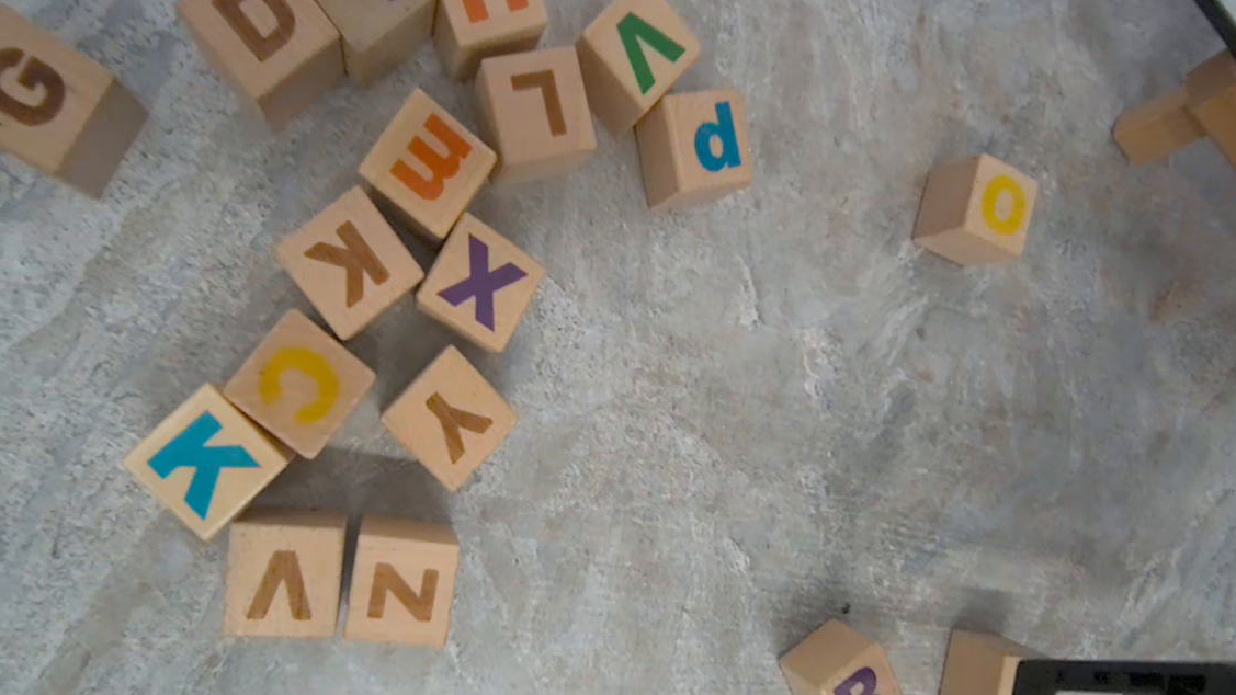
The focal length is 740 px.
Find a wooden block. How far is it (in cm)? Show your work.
Pixel: (23, 89)
Endpoints: (12, 155), (75, 50)
Span in pixels = √((75 − 12)² + (155 − 50)²) = 122 px
Physical span ≈ 2.9 cm
Depth = focal length × physical span ÷ span in pixels = 740 × 2.9 ÷ 122 = 17.6 cm
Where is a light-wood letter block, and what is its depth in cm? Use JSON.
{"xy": [206, 459], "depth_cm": 20.1}
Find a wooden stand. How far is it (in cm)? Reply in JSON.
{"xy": [1222, 107], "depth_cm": 28.0}
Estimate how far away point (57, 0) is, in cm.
21.1
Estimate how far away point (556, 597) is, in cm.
26.3
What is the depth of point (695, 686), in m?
0.28
